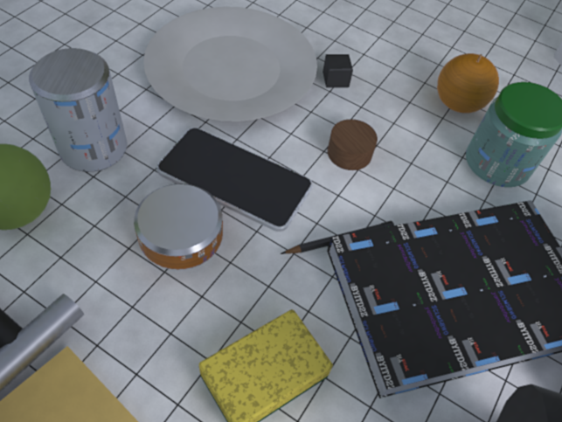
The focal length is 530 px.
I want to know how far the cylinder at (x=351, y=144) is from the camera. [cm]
59.4

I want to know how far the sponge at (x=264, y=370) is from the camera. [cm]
43.8

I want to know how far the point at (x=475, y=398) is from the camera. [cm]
46.7

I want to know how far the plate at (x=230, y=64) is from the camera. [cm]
69.4

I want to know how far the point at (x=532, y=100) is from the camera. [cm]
55.7

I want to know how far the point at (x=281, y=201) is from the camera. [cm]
56.7

